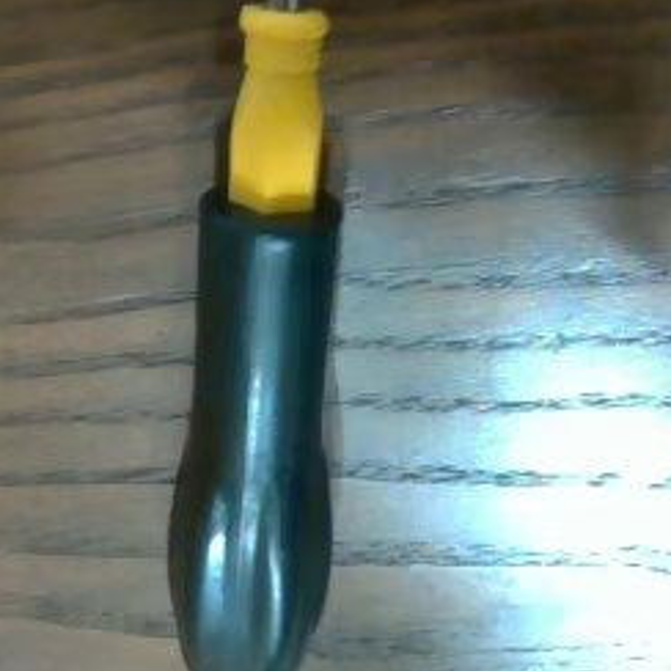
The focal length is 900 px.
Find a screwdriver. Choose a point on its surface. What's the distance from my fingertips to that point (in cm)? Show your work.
Where the fingertips would meet: at (297, 520), depth: about 9.5 cm
Screwdriver: at (248, 551), depth: about 12.0 cm
Forward = object depth - fingertip depth = 12.0 - 9.5 = 2.5 cm
Right of the fingertips: about -0.7 cm
Down from the fingertips: about 1.3 cm
Distance = sqrt(forward^2 + right^2 + down^2) = sqrt(2.5^2 + (-0.7)^2 + 1.3^2) = 2.9 cm
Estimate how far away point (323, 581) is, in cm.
12.9
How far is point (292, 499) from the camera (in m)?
0.120
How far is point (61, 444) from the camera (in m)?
0.142
